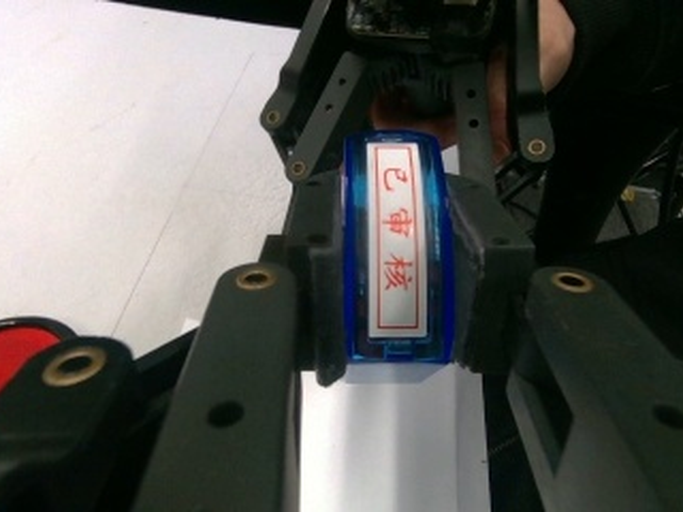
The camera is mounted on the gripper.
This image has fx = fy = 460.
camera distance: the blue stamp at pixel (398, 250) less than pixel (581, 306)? no
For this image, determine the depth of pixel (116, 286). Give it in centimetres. 26.7 centimetres
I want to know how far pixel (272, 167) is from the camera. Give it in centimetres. 34.0 centimetres
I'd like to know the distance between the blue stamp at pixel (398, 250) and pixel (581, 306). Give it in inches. 1.5 inches
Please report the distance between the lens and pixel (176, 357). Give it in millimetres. 78 millimetres
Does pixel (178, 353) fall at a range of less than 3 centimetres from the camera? no
